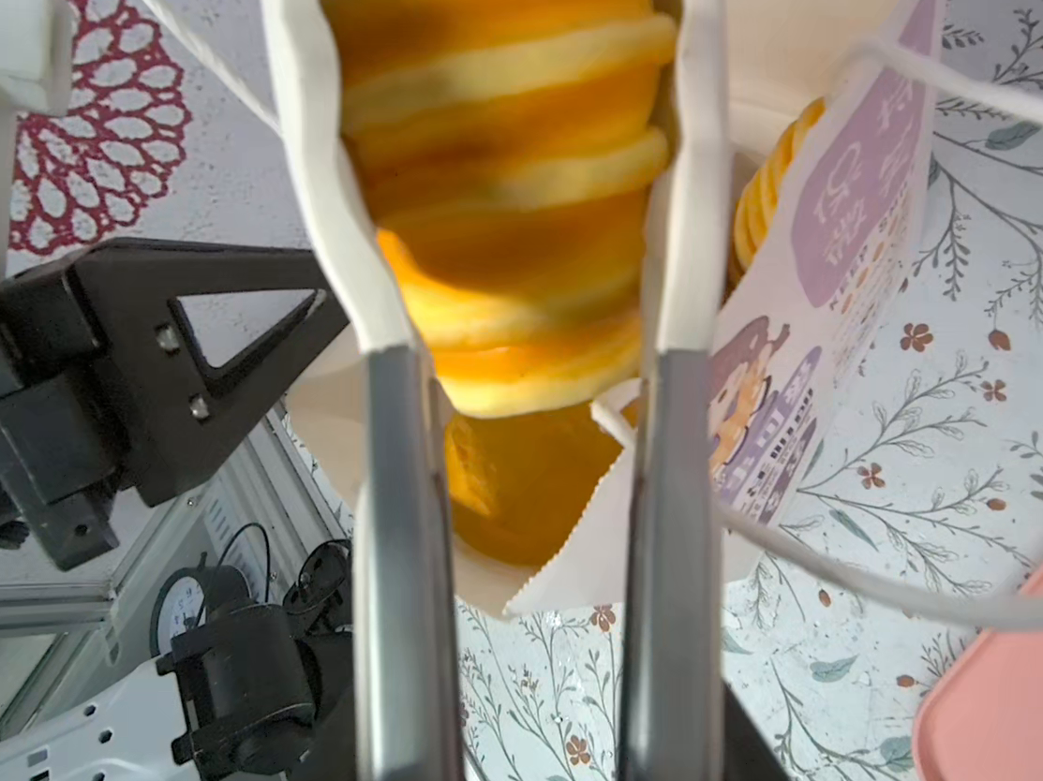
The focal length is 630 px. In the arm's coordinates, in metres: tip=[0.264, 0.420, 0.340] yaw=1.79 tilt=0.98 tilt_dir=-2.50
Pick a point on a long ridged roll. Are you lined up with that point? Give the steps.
Long ridged roll: pixel (496, 69)
Spot straight below the gripper: (834, 622)
Offset right in the picture ≈ 0.015 m (as if seen from straight overhead; perspective puts the point's pixel left of the landing spot)
Offset up in the picture ≈ 0.075 m
Picture right, in the arm's axes = (cos(yaw), sin(yaw)) = (cos(1.79), sin(1.79)) = (-0.217, 0.976)
Picture up, in the arm's axes = (-sin(yaw), cos(yaw)) = (-0.976, -0.217)
Move = offset right × picture right + offset up × picture up = 0.015 × (-0.217, 0.976) + 0.075 × (-0.976, -0.217) = (-0.076, -0.002) m
Target = tip + move = (0.264, 0.420) + (-0.076, -0.002) = (0.188, 0.418) m
Distance to move = √((-0.076)² + (-0.002)²) = 0.076 m
Lined up (within 0.02 m)? 0.076 ≥ 0.02, so no
